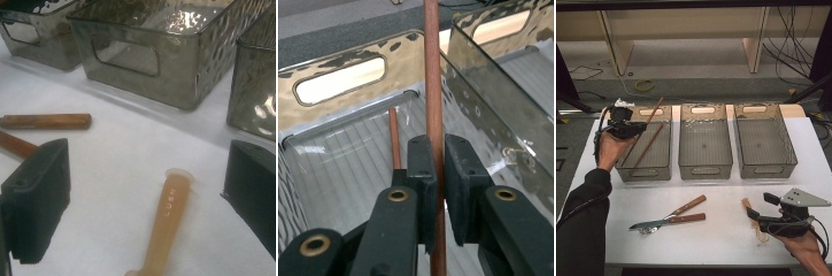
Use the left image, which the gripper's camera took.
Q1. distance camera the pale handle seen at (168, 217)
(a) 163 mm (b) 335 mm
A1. a

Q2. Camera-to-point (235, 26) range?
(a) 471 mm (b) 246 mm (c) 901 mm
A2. b

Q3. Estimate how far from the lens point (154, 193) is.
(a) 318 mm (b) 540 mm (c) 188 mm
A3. c

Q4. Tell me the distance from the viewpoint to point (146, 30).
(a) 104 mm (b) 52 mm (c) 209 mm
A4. c

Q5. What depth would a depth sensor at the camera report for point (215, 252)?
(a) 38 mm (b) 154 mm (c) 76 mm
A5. b

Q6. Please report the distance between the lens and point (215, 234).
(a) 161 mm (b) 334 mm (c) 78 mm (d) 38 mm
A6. a

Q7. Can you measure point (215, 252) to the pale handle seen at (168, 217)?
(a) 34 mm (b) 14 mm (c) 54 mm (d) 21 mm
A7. a

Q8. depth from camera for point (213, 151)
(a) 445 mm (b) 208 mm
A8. b

